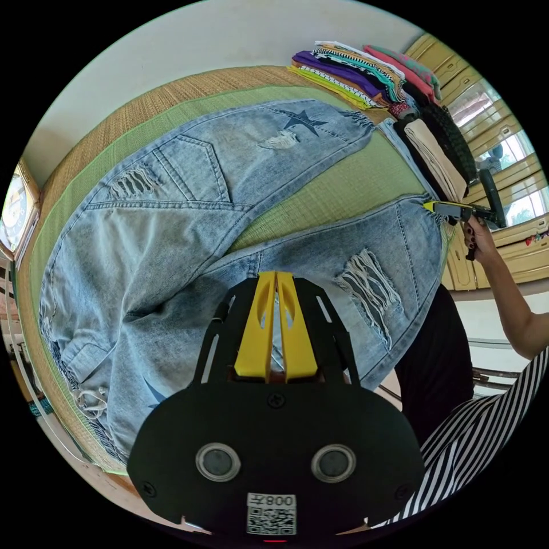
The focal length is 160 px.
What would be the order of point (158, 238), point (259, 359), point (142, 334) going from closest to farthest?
1. point (259, 359)
2. point (142, 334)
3. point (158, 238)

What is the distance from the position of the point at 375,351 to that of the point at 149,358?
32.2 centimetres

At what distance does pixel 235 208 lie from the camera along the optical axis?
0.210 meters

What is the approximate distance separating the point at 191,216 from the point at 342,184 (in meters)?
0.266

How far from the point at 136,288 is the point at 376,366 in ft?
1.242

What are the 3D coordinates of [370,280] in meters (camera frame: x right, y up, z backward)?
(0.157, -0.008, -0.237)

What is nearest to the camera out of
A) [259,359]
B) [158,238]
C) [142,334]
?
[259,359]

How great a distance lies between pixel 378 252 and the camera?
0.250 metres

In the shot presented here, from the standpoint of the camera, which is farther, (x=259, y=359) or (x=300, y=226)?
(x=300, y=226)

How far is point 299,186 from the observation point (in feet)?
0.784

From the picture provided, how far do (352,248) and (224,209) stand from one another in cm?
20.4

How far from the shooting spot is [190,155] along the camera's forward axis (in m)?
0.213

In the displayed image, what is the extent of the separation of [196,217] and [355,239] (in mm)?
246

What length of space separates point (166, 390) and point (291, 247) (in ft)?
0.794

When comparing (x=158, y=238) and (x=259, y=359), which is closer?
(x=259, y=359)

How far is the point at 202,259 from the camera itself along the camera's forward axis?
0.192 m

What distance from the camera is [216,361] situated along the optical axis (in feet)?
0.206

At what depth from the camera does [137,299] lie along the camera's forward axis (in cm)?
15.0

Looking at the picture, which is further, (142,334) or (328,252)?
(328,252)

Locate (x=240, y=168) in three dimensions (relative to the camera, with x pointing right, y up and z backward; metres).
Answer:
(-0.055, 0.169, -0.223)

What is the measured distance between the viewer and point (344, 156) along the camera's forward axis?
27.7 cm

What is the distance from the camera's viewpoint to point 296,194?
0.779 ft

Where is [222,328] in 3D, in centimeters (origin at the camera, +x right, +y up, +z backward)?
(-2.7, -2.8, -7.8)
